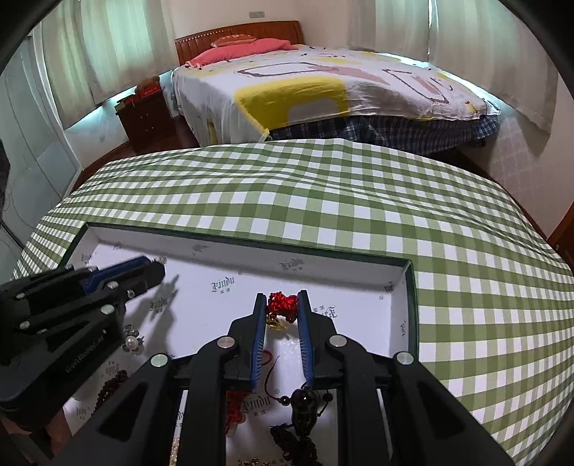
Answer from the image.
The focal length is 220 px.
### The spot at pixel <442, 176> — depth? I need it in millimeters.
Somewhere near 251 millimeters.

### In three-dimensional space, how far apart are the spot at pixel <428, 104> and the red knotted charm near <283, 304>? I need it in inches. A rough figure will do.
28 inches or so.

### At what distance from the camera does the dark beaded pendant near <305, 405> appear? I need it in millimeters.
It's 97 millimeters away.

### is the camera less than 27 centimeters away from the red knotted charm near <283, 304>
yes

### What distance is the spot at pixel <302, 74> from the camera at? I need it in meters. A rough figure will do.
It's about 0.36 meters away.

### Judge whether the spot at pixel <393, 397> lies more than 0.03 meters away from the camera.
yes

